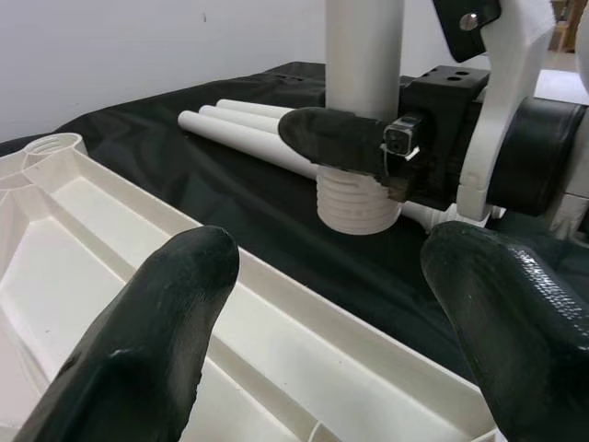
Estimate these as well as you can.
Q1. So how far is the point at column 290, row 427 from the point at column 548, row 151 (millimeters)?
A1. 154mm

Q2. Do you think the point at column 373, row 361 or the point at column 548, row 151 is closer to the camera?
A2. the point at column 548, row 151

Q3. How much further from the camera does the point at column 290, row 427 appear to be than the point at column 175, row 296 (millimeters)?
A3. 102mm

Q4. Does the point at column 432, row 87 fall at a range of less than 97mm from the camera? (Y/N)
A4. N

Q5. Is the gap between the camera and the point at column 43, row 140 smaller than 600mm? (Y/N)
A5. Y

